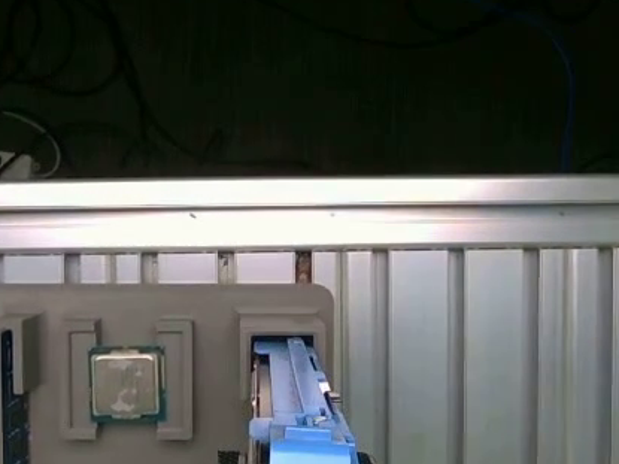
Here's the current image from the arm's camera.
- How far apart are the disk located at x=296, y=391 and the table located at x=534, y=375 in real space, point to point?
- Best guess: 18.5 cm.
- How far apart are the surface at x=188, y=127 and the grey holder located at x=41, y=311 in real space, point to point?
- Best guess: 87.2 cm.
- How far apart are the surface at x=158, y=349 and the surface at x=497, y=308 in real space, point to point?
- Best guess: 17.7 cm.
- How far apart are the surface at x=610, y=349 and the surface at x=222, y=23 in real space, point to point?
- Best guess: 98.0 cm.
